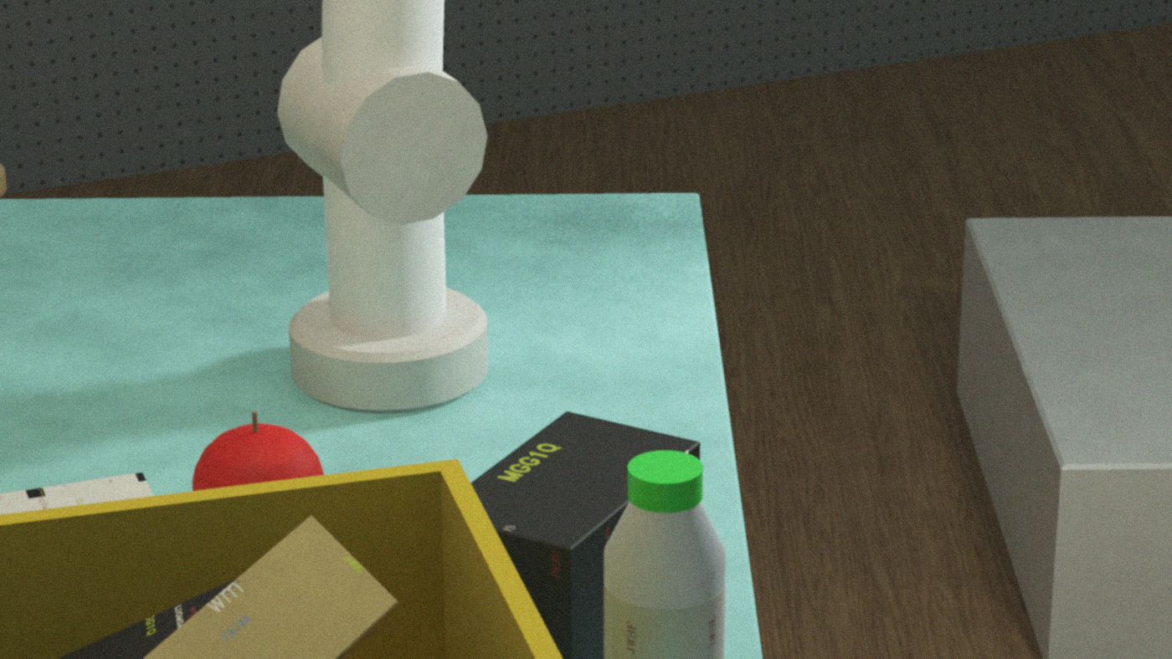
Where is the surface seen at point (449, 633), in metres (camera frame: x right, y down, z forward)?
(-0.056, 0.125, 1.131)

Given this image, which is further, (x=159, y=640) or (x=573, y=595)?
(x=573, y=595)

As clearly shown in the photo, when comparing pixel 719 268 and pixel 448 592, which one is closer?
pixel 448 592

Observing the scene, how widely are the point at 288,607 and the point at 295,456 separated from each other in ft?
0.93

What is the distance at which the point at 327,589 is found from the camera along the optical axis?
1.02 m

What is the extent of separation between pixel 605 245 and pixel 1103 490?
1.11 m

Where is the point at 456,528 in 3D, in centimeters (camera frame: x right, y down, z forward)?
(-5.1, 7.9, 109.0)

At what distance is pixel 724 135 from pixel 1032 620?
1551mm

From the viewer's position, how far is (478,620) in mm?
1067

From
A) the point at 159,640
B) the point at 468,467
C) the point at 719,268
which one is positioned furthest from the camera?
the point at 719,268

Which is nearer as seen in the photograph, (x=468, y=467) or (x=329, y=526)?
(x=329, y=526)

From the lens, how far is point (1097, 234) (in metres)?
3.19

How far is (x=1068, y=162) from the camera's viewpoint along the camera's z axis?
409.7 cm

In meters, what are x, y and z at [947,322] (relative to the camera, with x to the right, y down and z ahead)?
(0.463, -0.009, 3.545)

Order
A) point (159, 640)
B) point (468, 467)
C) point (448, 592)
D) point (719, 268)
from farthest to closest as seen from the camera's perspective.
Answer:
1. point (719, 268)
2. point (468, 467)
3. point (448, 592)
4. point (159, 640)

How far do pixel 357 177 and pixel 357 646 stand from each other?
0.40 m

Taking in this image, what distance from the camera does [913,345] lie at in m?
3.48

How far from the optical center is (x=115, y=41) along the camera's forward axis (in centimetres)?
398.3

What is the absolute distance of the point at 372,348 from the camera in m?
1.44

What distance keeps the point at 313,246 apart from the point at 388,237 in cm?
24.8

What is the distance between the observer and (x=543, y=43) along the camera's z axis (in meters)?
4.27

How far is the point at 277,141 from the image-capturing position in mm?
4144

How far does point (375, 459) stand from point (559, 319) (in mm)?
202
